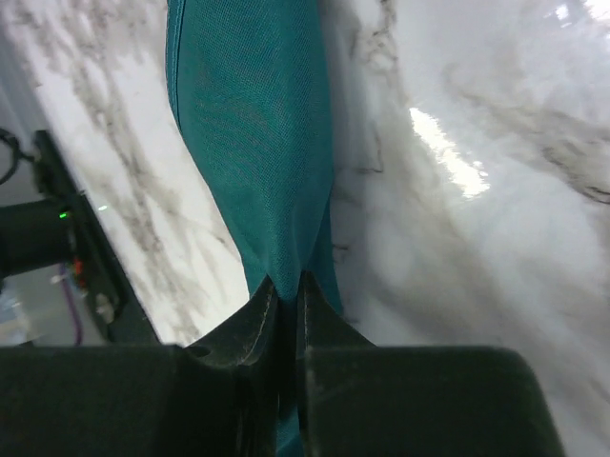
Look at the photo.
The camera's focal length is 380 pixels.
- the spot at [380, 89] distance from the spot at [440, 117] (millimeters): 23
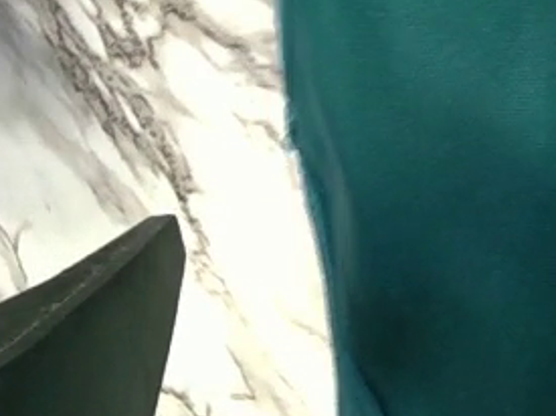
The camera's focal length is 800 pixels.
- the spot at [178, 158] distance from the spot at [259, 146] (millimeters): 31
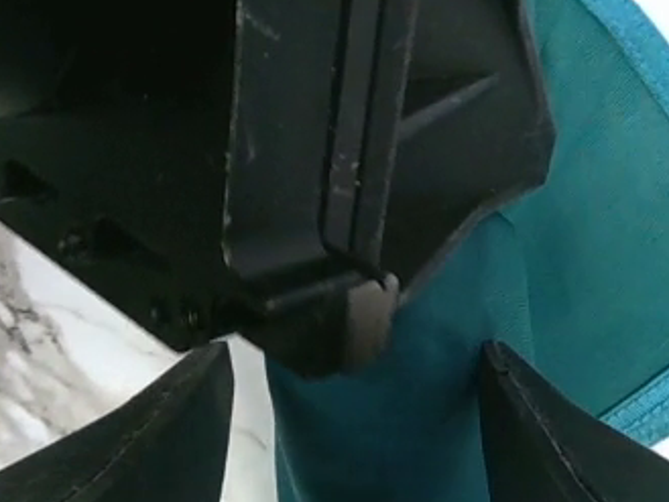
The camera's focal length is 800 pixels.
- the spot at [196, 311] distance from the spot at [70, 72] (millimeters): 24
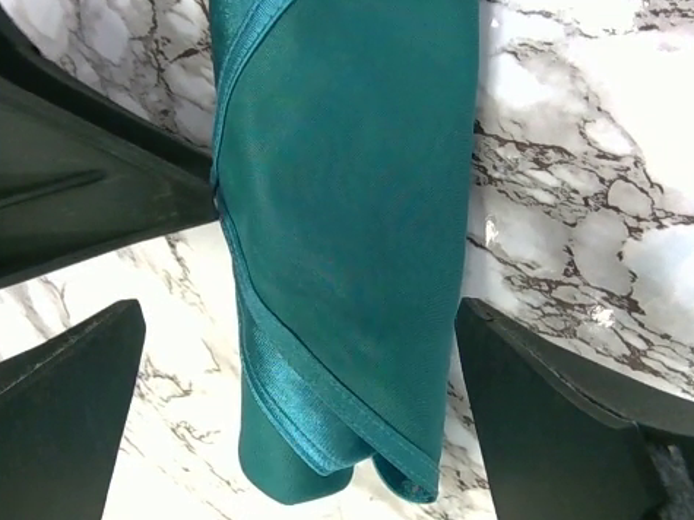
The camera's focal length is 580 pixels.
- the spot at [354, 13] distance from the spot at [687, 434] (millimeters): 124
